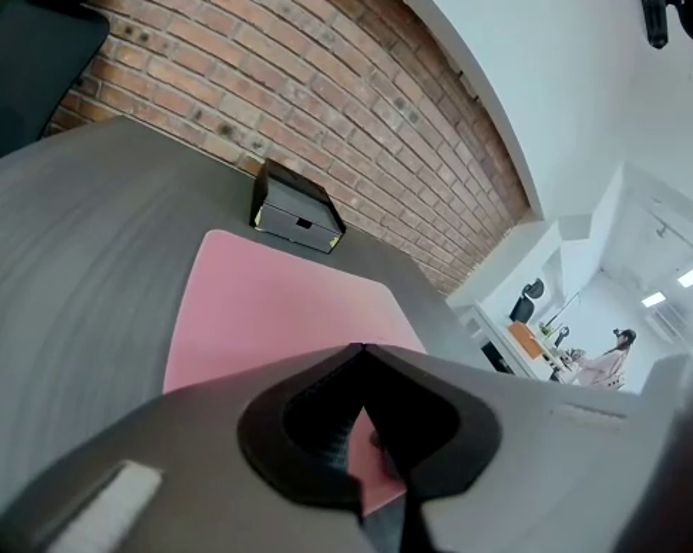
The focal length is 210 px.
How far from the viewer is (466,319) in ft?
3.92

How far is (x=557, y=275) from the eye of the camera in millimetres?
1946

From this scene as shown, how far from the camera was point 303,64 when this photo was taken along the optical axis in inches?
15.49

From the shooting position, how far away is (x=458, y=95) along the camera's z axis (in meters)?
0.53

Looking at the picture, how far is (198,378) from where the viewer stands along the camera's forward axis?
0.18 m

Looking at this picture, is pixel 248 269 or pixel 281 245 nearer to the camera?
pixel 248 269

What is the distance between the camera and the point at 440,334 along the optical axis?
1.845ft

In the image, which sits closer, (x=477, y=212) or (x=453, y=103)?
(x=453, y=103)

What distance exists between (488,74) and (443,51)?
169mm

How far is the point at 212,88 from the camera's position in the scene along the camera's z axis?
37.6 cm

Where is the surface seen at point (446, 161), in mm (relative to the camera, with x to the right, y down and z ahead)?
(389, -444, 706)

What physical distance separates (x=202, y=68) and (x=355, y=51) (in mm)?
408

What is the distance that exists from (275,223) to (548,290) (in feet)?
11.04

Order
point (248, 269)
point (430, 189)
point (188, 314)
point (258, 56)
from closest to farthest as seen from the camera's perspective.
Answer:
point (188, 314) → point (248, 269) → point (258, 56) → point (430, 189)

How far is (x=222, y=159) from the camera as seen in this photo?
513 mm

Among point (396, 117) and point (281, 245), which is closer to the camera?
point (281, 245)

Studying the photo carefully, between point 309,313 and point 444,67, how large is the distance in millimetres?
821

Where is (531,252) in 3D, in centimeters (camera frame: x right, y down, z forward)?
(112.8, -11.4, 104.5)

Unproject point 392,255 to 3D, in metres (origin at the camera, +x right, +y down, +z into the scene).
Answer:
(0.182, -0.084, 0.839)

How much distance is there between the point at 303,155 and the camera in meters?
0.57

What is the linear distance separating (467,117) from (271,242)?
32.05 inches

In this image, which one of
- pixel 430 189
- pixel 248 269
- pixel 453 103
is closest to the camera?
pixel 248 269

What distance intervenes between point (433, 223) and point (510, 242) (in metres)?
0.69
